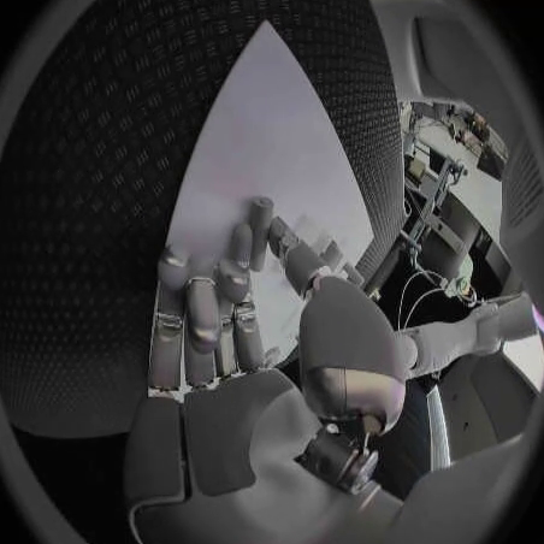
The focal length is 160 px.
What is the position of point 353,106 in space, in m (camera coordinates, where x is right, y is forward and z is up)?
(0.078, 0.113, 0.126)

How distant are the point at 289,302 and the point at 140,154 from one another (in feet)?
0.741

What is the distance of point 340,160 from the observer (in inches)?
5.59

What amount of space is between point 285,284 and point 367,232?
0.214 meters

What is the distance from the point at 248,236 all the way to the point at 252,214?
0.013 meters

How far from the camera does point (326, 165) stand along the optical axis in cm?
13.6

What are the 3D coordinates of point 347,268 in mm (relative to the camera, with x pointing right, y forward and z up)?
(137, 277, 5)

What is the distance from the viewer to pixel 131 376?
0.433 feet

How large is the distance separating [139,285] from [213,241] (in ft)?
0.208

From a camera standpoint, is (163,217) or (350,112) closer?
(163,217)

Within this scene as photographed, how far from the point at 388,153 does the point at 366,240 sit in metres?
0.158

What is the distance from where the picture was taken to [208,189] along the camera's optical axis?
9.0 centimetres

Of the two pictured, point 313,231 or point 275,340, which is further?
point 275,340

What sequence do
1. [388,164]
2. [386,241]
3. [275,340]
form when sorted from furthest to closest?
[386,241] → [275,340] → [388,164]

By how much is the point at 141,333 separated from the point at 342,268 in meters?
0.310

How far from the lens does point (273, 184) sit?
116mm

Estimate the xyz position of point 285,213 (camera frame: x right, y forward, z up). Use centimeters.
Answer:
(1.2, 14.0, 4.1)

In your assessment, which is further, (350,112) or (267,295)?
(267,295)

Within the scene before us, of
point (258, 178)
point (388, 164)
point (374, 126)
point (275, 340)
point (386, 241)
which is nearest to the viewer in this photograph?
point (258, 178)

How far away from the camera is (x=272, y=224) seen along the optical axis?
0.423 feet

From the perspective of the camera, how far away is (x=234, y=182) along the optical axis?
0.097m

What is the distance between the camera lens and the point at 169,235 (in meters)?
0.089

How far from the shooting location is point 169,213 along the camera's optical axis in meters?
0.086
